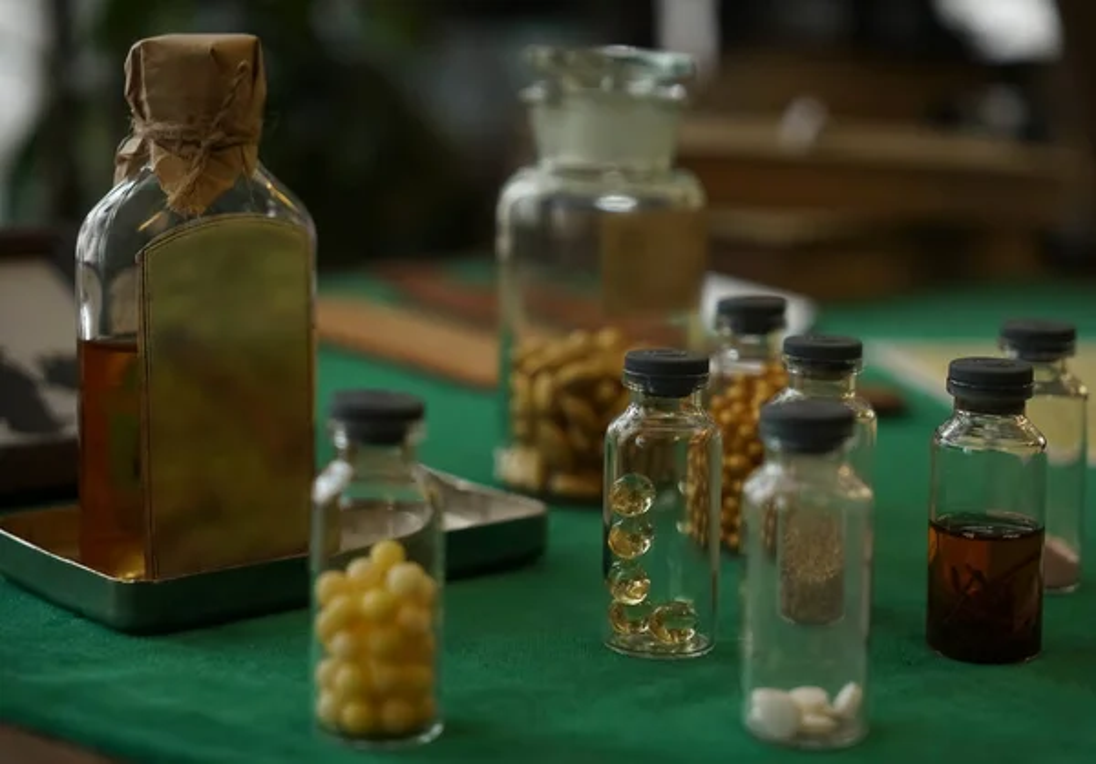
Question: am i right that the tall glass bottle at [125, 240] is further from camera than the glass jar lid
Answer: No.

Question: distance camera the point at [126, 211]
In meters, please. A rough figure will do.
Answer: I'd say 0.83 m.

Question: Q: distance between the tall glass bottle at [125, 240] and the glass vial with black cap at [377, 576]? In meters, please. A rough figure will do.
Answer: About 0.16 m apart.

Question: Please report the distance between the lens and the point at [57, 536]. In meters, please. A rough figure will do.
Answer: Roughly 0.88 m.

Question: quick q: the glass vial with black cap at [377, 576] farther from cam than the large apothecary jar at [590, 256]?
Answer: No.

Question: Does the camera see the point at [21, 293] from a shorter distance than the point at [258, 267]?
Answer: No.

